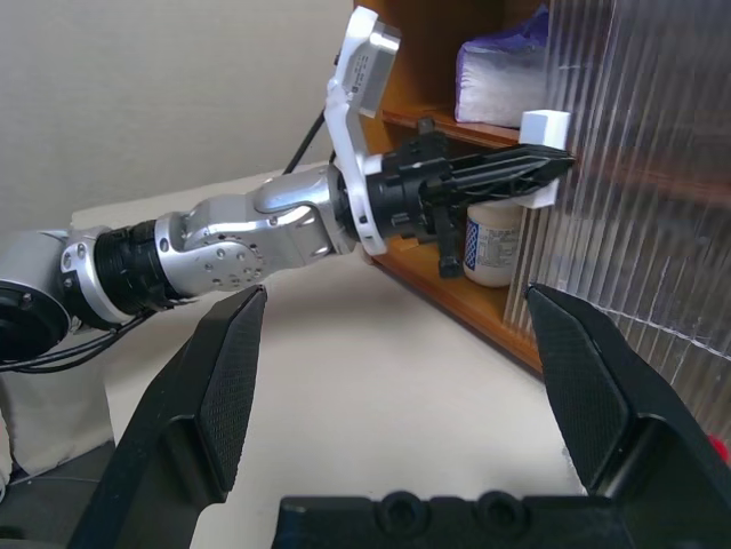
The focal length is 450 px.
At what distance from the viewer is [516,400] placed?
1.085ft

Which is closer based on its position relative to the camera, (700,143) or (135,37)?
(700,143)

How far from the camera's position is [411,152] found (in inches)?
10.17

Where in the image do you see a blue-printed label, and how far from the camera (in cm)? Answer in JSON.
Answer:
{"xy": [495, 244], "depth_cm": 35.0}

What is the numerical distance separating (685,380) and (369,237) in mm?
198

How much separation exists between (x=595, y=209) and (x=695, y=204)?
5.0cm

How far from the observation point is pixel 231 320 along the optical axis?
0.089 meters

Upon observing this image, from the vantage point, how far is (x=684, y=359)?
0.815ft

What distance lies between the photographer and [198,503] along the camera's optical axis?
0.075 meters

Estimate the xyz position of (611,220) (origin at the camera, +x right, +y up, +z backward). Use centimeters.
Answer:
(14.4, 3.1, -25.5)

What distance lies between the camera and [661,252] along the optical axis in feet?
0.785

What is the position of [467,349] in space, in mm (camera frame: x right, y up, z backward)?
(91, -64, -382)

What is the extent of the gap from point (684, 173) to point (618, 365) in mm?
195

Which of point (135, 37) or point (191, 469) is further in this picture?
point (135, 37)

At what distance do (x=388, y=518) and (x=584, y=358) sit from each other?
0.045 m

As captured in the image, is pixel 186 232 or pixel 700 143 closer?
pixel 700 143

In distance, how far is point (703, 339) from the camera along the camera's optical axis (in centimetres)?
23.6

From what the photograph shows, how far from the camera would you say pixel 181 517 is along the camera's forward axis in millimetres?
69
